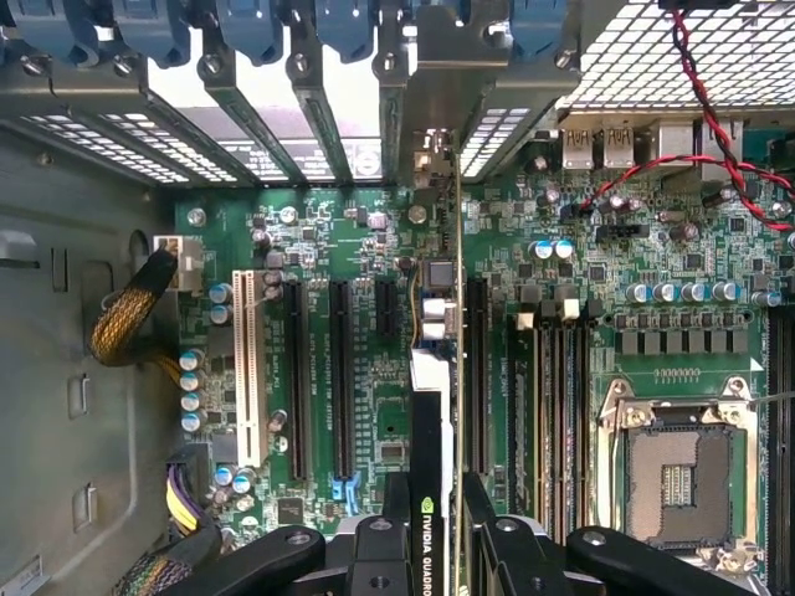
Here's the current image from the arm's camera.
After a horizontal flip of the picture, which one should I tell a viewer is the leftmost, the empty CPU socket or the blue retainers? the empty CPU socket
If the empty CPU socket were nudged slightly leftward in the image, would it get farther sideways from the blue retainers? no
